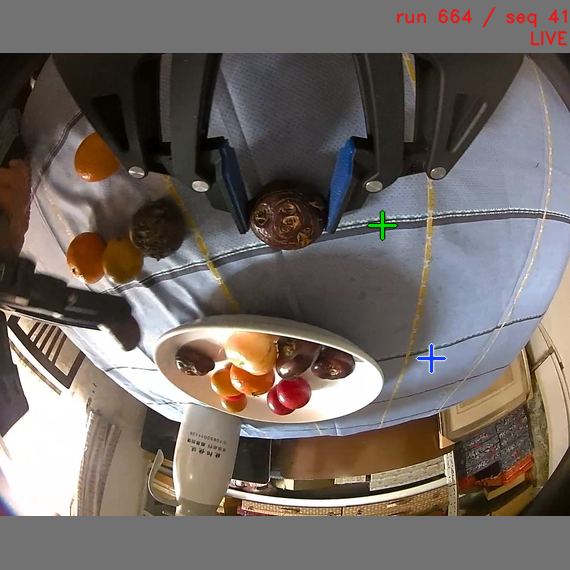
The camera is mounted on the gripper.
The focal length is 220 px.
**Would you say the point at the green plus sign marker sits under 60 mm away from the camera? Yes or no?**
No

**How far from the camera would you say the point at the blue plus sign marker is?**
~226 mm

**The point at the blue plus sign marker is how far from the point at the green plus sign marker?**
~209 mm

